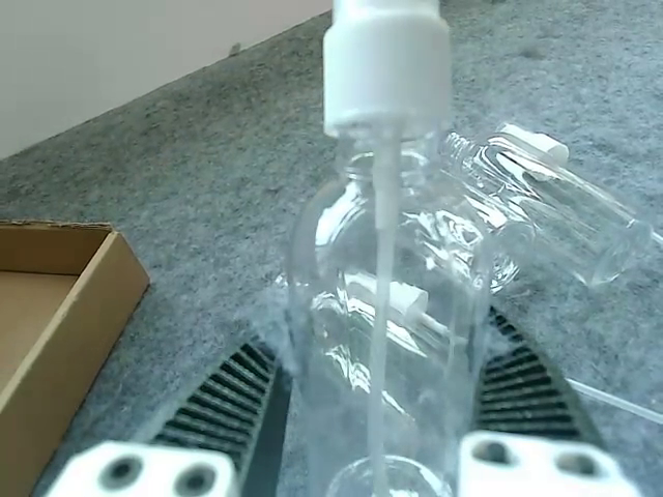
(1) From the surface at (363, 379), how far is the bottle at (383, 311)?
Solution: 0.018 m
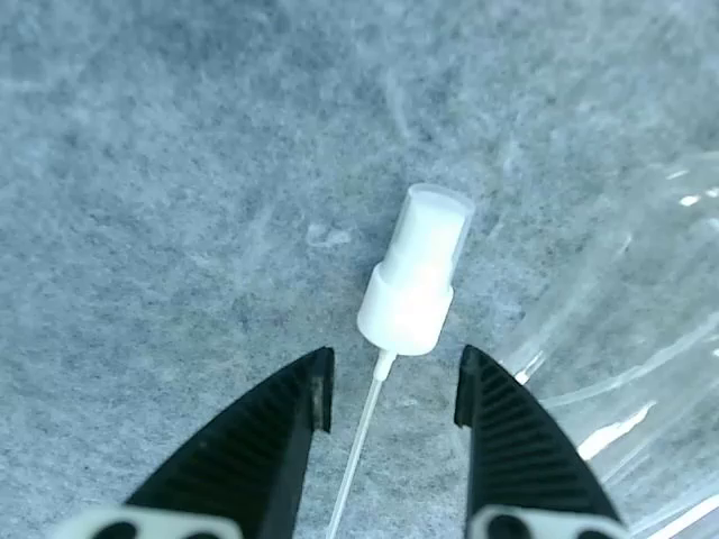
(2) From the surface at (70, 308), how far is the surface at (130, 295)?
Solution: 0.020 m
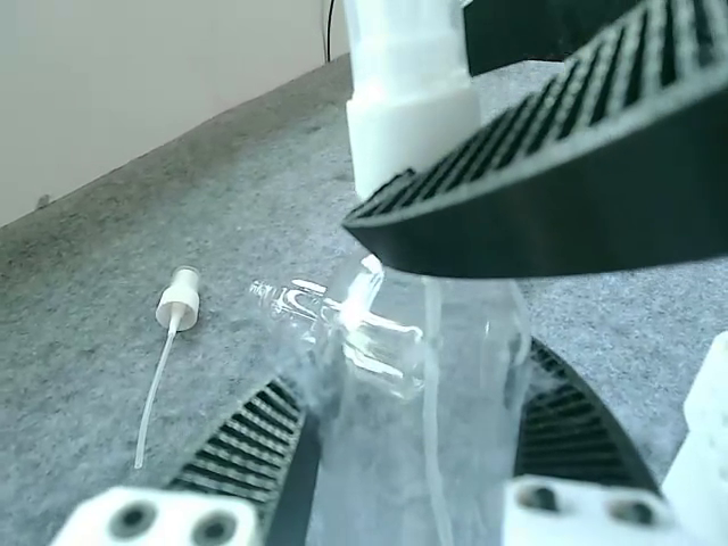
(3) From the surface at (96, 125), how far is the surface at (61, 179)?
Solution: 0.056 m
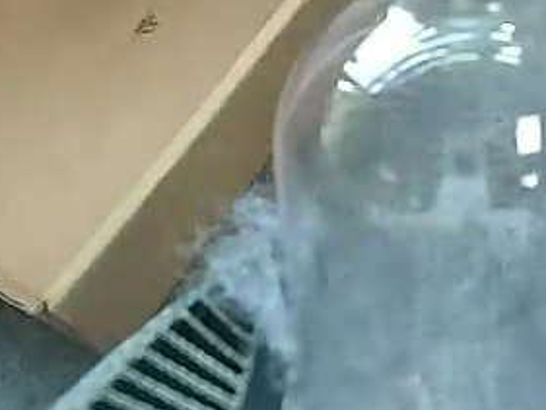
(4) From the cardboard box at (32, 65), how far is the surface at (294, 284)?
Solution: 0.201 m
